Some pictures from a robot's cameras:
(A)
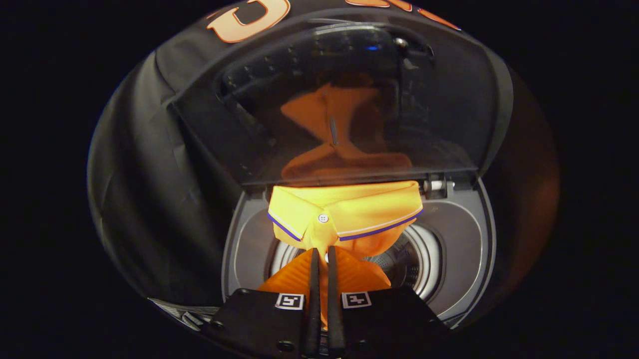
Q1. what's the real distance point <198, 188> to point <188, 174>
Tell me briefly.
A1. Around 0.075 m.

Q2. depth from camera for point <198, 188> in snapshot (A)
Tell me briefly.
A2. The depth is 0.469 m.

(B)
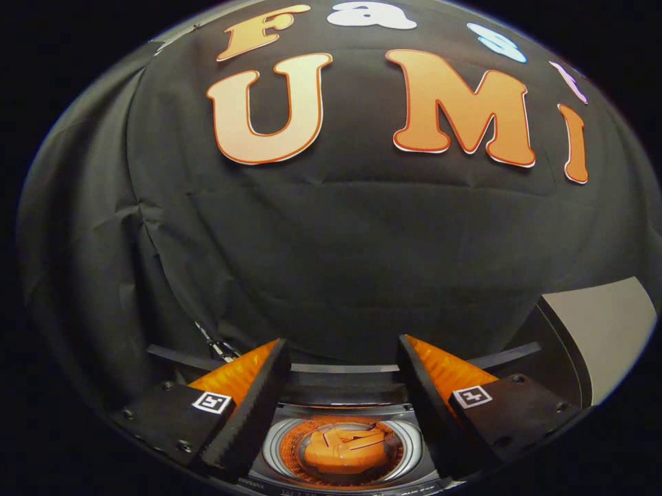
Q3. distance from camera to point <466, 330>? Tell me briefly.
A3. Depth: 0.628 m.

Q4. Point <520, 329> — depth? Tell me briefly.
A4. Roughly 0.593 m from the viewpoint.

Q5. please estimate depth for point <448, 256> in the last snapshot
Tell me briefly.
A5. Looks like 0.508 m.

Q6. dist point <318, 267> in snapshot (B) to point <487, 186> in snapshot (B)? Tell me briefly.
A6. Somewhere around 0.485 m.

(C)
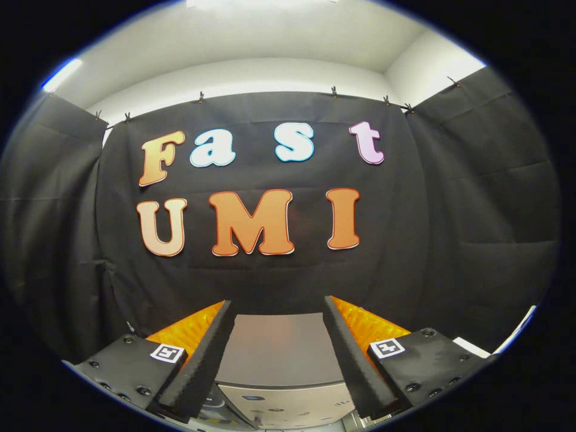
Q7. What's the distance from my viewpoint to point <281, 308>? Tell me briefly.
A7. It's 0.844 m away.

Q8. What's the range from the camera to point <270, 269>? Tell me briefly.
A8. Roughly 0.844 m.

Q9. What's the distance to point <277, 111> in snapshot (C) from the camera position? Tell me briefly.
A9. 0.878 m from the camera.

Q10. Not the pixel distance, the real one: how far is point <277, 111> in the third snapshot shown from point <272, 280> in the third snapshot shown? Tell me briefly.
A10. 0.977 m

